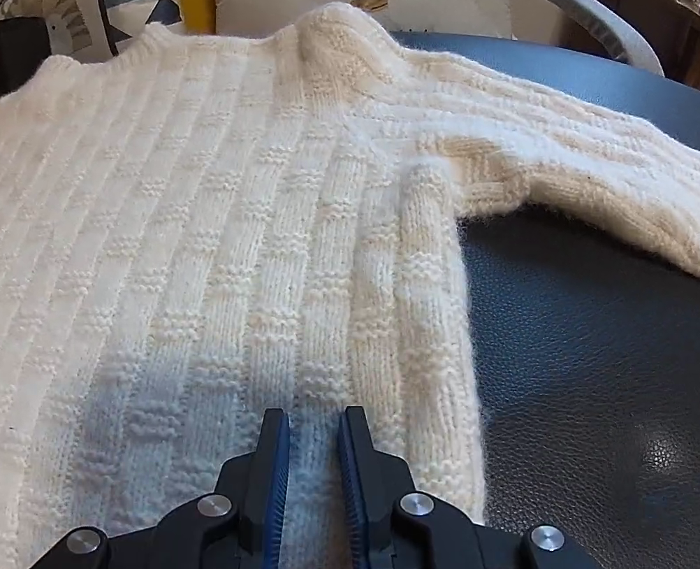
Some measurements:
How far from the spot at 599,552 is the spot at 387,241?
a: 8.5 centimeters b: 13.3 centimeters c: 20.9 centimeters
b

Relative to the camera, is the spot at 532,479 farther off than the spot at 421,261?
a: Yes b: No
b

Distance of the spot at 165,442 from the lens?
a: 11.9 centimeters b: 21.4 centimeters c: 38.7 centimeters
a

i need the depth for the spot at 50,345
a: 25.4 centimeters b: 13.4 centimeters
b

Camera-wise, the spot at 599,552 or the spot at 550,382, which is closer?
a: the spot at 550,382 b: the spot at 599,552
b

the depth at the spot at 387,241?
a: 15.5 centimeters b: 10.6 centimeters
a

